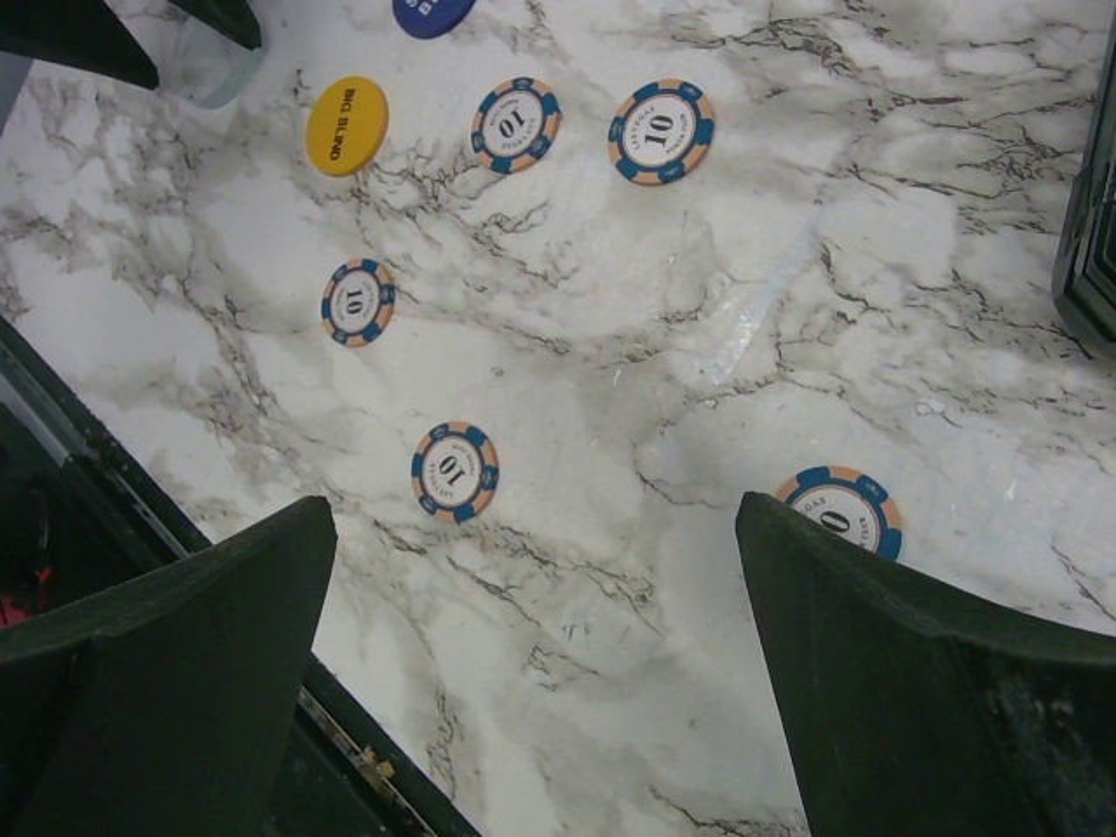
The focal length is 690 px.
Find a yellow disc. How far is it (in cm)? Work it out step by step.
Position in the image: (346, 129)
Edge pixels: (324, 173), (370, 81)
Size in pixels = sqrt((370 - 324)**2 + (173 - 81)**2) = 103 px
Real size ~ 4.8 cm
Distance = focal length * real size / size in pixels = 690 * 4.8 / 103 = 32.2 cm
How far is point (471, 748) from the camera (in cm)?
26.1
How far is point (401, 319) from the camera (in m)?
0.297
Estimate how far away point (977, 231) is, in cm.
20.6
